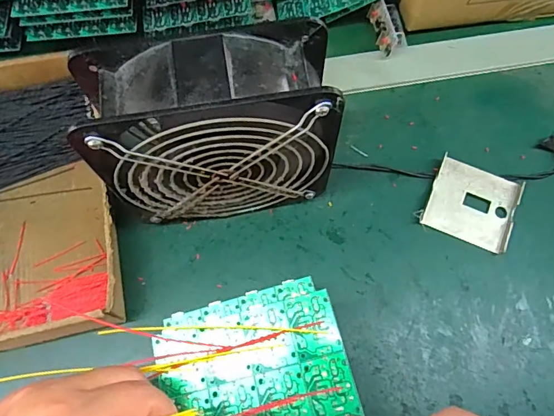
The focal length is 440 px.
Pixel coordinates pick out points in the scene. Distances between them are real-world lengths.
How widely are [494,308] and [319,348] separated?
171 mm

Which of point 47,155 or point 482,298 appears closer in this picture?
point 482,298

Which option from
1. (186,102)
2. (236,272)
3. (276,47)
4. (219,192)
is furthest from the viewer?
(236,272)

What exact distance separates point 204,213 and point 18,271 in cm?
15.5

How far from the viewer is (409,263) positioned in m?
0.351

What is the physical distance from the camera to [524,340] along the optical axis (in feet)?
1.085

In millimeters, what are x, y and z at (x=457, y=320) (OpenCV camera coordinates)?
(137, 85, 336)

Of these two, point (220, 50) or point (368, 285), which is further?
point (368, 285)

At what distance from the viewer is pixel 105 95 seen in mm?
252

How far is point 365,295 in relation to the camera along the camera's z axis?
13.51 inches

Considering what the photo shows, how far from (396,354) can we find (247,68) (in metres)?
0.228

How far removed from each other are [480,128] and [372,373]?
23.6 cm

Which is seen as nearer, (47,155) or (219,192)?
(219,192)

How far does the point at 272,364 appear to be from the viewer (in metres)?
0.245

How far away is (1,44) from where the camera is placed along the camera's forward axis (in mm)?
435

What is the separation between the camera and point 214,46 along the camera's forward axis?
24.3 cm

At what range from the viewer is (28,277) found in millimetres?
348

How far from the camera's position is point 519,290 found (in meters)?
0.345

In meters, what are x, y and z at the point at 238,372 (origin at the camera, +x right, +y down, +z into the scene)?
(-0.021, 0.091, 0.244)

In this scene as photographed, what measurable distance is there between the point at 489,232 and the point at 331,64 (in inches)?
8.02

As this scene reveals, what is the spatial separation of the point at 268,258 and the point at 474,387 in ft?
0.581

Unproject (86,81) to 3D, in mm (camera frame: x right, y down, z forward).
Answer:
(-112, -74, 260)

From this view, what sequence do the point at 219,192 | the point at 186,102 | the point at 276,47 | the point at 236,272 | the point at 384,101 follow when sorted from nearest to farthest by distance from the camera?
the point at 186,102, the point at 276,47, the point at 219,192, the point at 236,272, the point at 384,101
